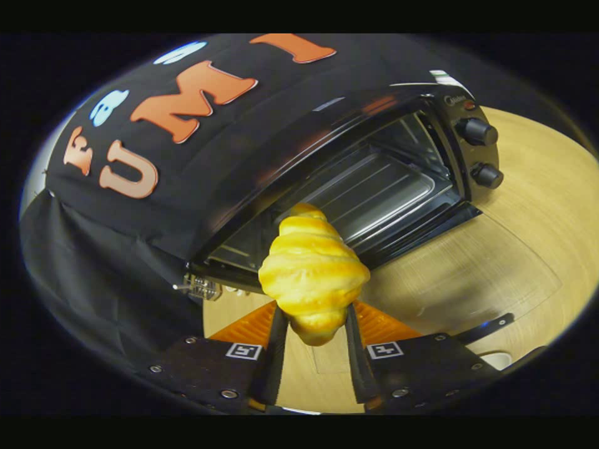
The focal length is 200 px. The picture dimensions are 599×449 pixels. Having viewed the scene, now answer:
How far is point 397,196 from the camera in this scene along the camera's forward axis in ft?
0.728

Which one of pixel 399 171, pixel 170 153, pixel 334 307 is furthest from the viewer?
pixel 170 153

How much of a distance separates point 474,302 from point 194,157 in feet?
2.717

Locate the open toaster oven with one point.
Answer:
(348, 181)

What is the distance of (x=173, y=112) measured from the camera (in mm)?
491

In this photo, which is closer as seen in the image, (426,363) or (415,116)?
(426,363)

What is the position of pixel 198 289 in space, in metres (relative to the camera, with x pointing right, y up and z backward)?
(-0.354, -0.248, -0.608)

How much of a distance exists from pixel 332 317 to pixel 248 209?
0.122 m

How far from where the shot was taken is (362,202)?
0.835ft

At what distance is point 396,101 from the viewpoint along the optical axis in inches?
4.70

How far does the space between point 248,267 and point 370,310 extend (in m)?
0.191

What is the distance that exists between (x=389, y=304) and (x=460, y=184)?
0.182 metres

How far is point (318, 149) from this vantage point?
14.7cm

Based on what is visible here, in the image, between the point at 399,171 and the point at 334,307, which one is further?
the point at 399,171

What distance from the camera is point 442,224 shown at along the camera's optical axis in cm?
19.8

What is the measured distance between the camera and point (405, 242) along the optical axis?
8.76 inches

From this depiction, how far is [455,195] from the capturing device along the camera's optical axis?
17.4cm

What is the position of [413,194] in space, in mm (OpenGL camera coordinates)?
(129, 40, -206)

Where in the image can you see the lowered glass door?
(473, 275)

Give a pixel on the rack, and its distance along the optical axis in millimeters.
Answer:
[372,193], 251 millimeters

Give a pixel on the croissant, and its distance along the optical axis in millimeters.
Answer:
(313, 275), 110 millimeters
